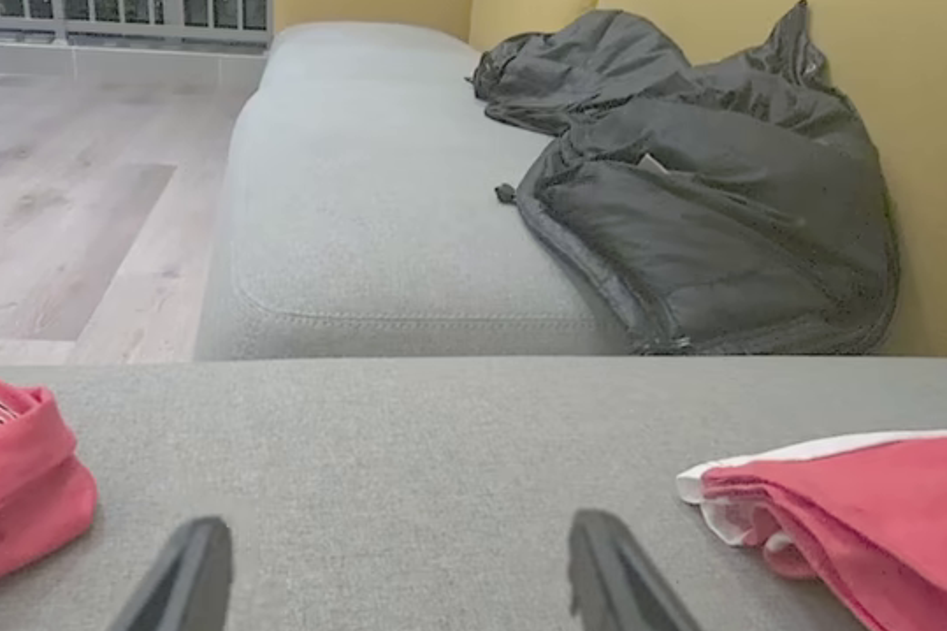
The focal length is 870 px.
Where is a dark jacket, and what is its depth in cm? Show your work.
Location: (703, 194)
Edges: (501, 191), (880, 175)
Size in the image = sqrt((880 - 501)**2 + (191 - 175)**2) = 379 px
Physical size ~ 31.8 cm
Depth = focal length * physical size / size in the image = 870 * 31.8 / 379 = 73.0 cm
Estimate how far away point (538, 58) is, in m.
1.211
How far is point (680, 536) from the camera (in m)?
0.332
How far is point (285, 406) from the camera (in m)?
0.422
